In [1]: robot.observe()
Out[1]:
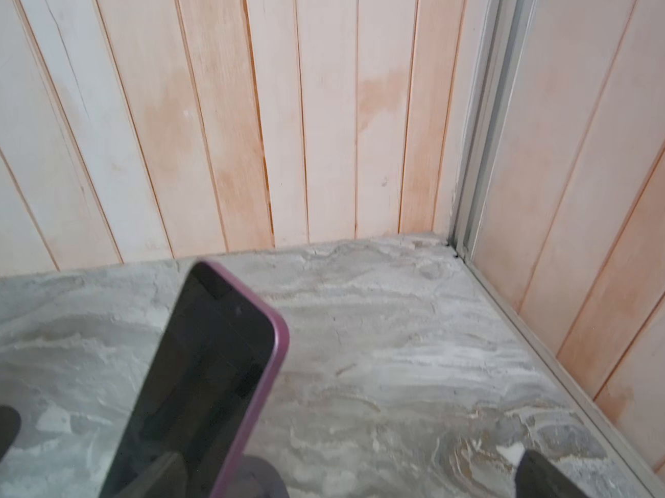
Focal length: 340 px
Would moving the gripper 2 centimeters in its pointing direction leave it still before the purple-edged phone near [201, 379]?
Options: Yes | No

Yes

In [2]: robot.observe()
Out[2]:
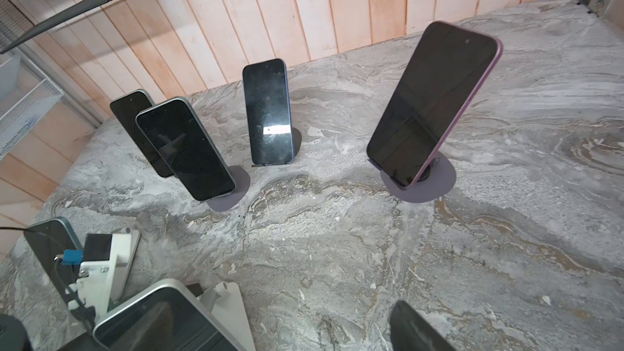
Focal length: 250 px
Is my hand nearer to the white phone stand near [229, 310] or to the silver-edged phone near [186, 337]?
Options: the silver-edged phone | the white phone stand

the silver-edged phone

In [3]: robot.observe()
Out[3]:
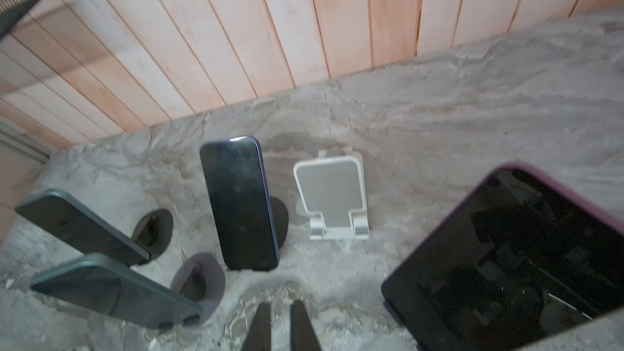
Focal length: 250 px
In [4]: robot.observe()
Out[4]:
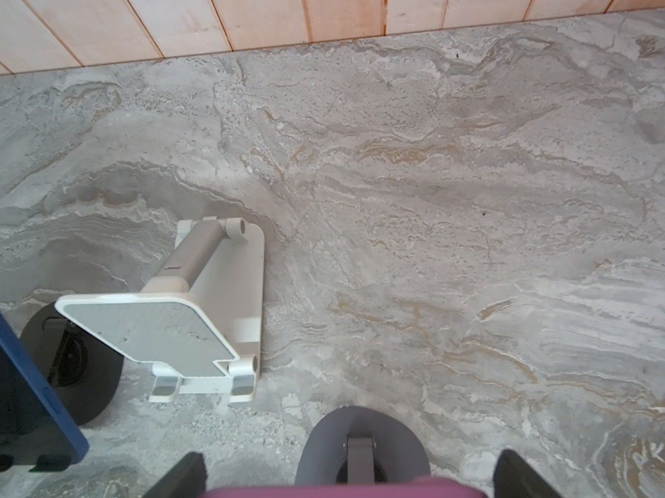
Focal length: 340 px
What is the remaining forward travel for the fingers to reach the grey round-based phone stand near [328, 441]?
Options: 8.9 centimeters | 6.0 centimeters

8.9 centimeters

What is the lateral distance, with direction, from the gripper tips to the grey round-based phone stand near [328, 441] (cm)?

Left by 1.1 centimeters

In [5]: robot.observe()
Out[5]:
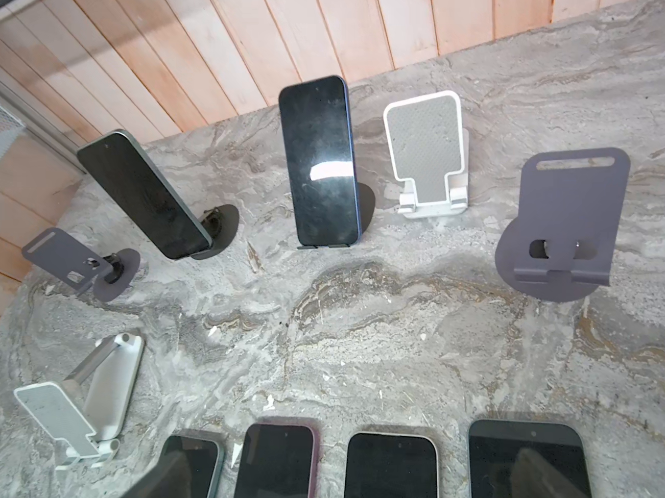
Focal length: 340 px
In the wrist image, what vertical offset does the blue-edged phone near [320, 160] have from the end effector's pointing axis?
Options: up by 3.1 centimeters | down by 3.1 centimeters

up by 3.1 centimeters

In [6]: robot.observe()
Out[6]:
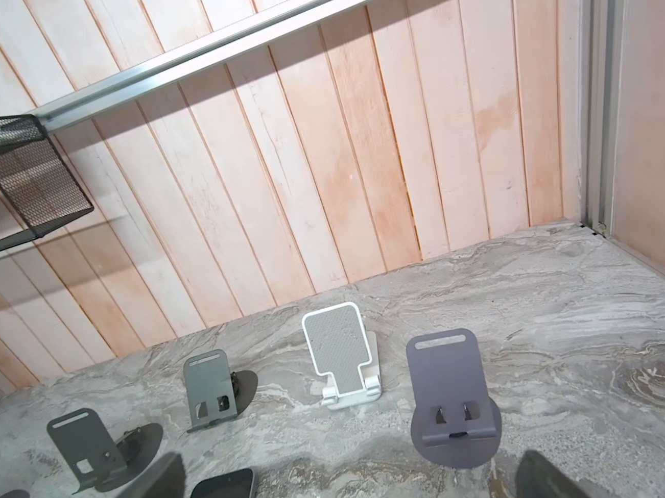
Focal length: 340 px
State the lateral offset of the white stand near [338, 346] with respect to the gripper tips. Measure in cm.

Left by 0.8 centimeters

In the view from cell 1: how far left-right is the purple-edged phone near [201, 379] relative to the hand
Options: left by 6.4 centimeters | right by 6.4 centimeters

left by 6.4 centimeters

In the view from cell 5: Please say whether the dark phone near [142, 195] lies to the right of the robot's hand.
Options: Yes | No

No

